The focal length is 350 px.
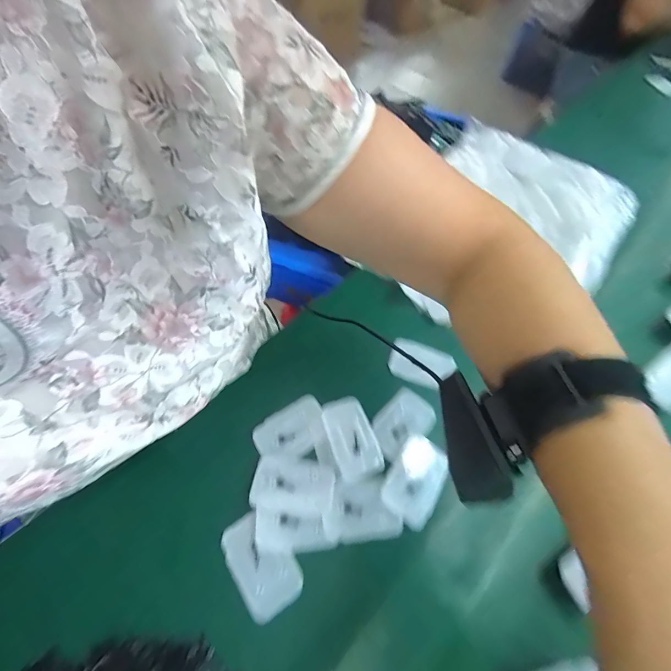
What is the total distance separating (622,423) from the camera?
0.478 feet

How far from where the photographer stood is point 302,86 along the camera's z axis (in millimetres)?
164

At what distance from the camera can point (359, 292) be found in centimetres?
45.9

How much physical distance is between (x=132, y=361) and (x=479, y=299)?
20.2 cm

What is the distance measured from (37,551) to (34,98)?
1.129 ft

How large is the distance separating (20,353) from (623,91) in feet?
4.190

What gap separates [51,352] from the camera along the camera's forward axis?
0.167 m

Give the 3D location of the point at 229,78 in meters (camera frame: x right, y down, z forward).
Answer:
(-0.042, -0.103, 0.139)

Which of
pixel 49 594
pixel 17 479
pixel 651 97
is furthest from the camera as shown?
pixel 651 97

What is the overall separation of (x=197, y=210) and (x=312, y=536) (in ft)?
0.865

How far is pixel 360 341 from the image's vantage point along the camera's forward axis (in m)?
0.437

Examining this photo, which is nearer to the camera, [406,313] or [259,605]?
[259,605]

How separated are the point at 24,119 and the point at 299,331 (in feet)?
1.153

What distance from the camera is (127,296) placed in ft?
0.599

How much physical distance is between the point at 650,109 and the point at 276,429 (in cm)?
107.3

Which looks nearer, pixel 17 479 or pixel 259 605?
pixel 17 479

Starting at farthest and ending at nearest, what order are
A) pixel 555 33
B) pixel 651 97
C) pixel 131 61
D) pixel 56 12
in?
pixel 555 33, pixel 651 97, pixel 131 61, pixel 56 12

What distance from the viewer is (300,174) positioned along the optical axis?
0.186 meters

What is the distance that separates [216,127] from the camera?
143 mm

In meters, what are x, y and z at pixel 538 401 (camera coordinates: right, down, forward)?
(0.098, 0.032, 0.169)

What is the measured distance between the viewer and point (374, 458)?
1.066ft

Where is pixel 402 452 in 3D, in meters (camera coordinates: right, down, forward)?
(0.064, 0.112, 0.332)

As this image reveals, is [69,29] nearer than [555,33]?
Yes
